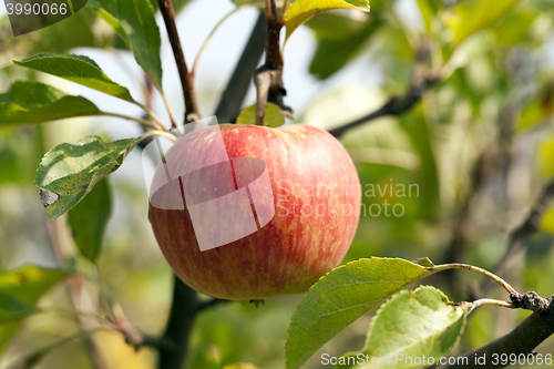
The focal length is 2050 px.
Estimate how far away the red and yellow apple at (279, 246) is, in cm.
68.1
